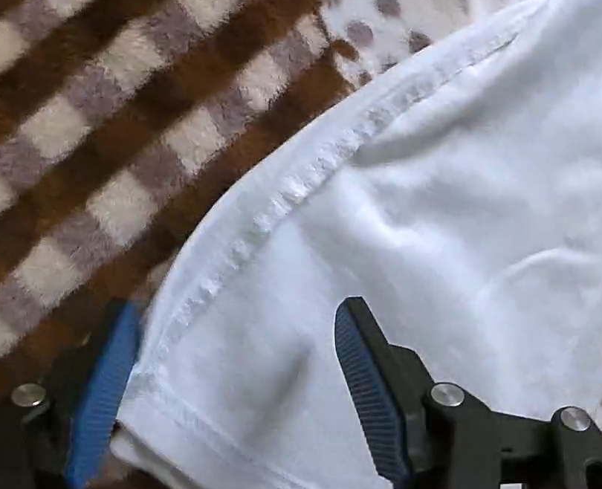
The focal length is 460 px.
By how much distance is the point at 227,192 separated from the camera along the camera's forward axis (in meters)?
0.138

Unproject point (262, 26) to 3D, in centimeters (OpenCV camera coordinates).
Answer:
(-1.2, -7.2, 14.0)

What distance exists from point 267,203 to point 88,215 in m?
0.055

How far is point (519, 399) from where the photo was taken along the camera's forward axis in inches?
7.87

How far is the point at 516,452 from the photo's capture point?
0.248 feet

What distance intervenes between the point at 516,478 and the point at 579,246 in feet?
0.560

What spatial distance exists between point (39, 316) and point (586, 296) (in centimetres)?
25.3

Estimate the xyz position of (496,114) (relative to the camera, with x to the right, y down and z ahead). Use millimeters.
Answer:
(82, -50, 172)

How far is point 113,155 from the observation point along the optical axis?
0.126 metres

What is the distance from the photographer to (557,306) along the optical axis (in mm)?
205

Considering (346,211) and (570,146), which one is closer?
(346,211)

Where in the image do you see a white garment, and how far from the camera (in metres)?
(476, 203), 0.173 metres

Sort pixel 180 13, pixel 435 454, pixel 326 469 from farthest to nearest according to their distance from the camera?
pixel 326 469 → pixel 180 13 → pixel 435 454

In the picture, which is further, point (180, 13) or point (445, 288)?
point (445, 288)

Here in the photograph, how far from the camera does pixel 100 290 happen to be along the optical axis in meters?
0.129

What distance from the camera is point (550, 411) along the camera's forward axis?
213 mm

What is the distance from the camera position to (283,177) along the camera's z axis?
0.140 meters

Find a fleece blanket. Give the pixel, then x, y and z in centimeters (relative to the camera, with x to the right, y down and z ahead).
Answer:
(22, 39), at (-8.3, -6.0, 10.9)

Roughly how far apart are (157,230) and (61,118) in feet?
0.148
